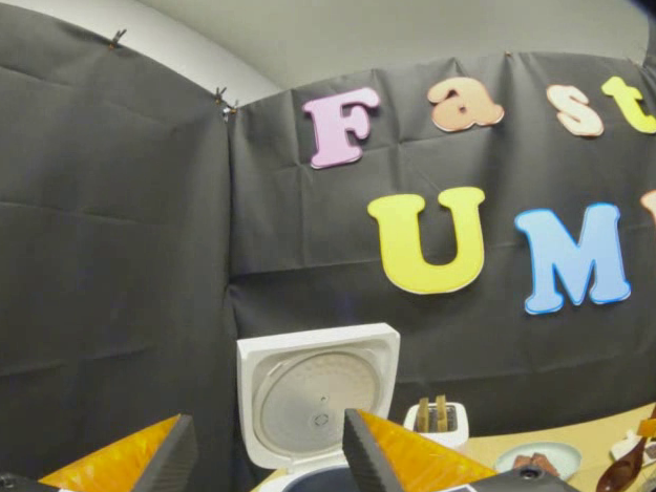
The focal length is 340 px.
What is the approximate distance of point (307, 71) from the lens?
2.908m

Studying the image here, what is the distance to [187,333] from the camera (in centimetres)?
94.9

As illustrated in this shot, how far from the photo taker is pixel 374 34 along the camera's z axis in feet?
7.403

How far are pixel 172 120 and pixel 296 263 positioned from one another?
751 mm

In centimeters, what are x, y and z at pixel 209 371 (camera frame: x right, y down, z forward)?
(-38.4, 47.9, 99.2)

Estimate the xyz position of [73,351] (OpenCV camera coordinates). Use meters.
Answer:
(-0.578, 0.276, 0.573)

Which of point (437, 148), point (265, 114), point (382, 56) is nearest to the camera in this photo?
point (437, 148)

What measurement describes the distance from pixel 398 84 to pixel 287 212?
70.2 centimetres

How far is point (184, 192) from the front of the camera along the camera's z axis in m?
1.062

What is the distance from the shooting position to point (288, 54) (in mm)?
2626

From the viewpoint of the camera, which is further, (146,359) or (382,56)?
(382,56)

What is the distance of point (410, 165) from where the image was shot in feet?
3.355

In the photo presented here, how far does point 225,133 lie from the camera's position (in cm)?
136.8

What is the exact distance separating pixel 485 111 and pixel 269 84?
2840 mm

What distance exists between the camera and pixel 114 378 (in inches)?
26.05

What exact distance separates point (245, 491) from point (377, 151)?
59.20 inches

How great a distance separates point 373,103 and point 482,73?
44.4 centimetres

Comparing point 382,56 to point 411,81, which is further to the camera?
point 382,56

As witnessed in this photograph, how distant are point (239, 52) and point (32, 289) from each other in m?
2.991

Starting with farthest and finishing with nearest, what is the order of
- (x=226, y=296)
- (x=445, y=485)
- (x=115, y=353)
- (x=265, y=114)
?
(x=265, y=114) > (x=226, y=296) > (x=115, y=353) > (x=445, y=485)

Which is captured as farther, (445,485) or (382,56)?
(382,56)

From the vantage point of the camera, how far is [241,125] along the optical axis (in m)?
1.365

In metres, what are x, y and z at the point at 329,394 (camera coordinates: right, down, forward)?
(0.010, 0.253, 0.461)
